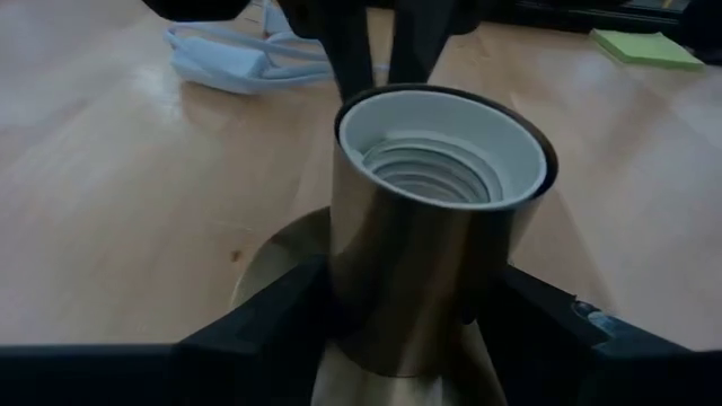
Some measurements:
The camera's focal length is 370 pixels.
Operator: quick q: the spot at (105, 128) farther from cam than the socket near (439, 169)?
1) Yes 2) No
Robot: 1)
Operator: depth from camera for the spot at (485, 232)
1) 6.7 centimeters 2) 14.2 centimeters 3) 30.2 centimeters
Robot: 1)
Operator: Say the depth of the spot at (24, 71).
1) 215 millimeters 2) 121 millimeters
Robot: 1)
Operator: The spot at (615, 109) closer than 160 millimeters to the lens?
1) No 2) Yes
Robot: 1)
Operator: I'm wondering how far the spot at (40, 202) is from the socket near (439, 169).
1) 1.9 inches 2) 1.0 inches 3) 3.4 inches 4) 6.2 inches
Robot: 4)
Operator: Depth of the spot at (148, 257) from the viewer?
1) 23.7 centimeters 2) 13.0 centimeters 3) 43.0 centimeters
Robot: 2)
